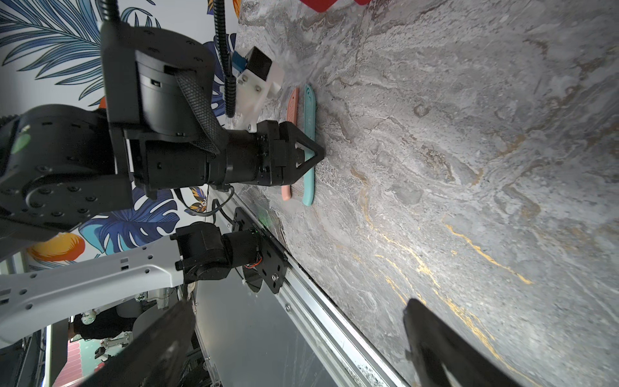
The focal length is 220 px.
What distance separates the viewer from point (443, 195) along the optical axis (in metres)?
0.200

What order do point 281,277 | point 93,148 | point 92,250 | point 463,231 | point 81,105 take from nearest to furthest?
point 93,148, point 463,231, point 281,277, point 81,105, point 92,250

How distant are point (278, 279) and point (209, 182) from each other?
0.716ft

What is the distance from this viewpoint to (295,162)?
0.268 metres

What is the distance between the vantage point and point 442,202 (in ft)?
0.660

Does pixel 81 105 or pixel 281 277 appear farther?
pixel 81 105

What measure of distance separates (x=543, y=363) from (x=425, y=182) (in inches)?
5.69

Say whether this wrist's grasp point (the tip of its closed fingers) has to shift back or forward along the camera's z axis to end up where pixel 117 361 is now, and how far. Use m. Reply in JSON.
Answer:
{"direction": "back", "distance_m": 0.033}

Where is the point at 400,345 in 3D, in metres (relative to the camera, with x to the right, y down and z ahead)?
(0.109, 0.157, 0.233)

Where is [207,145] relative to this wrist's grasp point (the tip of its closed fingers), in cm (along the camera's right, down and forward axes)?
(-8.6, -8.8, 10.3)

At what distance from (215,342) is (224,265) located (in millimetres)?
415

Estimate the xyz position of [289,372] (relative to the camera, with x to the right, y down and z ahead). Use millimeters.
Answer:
(-17, 294, 372)

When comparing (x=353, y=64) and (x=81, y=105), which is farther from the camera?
(x=81, y=105)

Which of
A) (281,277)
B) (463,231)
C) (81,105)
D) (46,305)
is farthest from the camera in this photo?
(81,105)

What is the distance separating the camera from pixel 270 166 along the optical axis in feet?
0.797

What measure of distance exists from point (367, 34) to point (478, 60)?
0.124 meters

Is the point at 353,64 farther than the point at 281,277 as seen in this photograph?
No

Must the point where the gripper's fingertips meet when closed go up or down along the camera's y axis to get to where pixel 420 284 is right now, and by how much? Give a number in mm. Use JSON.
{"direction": "down", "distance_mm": 39}

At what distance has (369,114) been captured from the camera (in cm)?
25.5

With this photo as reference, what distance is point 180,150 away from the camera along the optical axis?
20.3 centimetres

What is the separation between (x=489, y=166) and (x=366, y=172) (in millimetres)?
113

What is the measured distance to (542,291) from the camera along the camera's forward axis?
156 mm

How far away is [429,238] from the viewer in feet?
0.686

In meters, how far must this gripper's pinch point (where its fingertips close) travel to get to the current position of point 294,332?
0.316

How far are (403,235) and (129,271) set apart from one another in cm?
35.1

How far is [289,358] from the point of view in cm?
37.3

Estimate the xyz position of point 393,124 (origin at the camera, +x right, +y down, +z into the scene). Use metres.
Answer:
(0.101, -0.065, 0.233)
